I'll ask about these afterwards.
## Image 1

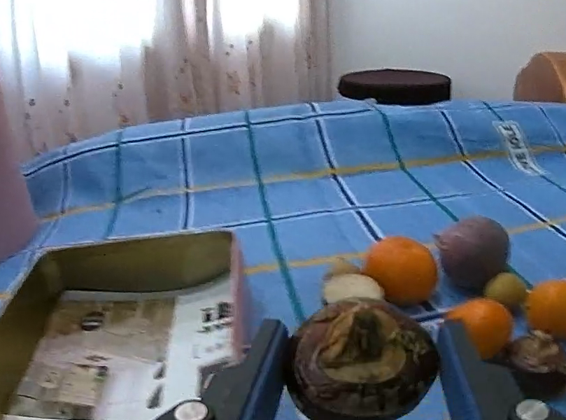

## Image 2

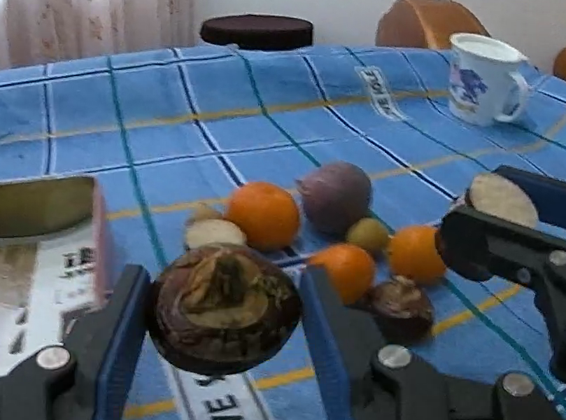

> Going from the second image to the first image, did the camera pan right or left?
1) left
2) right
1)
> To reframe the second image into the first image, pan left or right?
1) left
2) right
1)
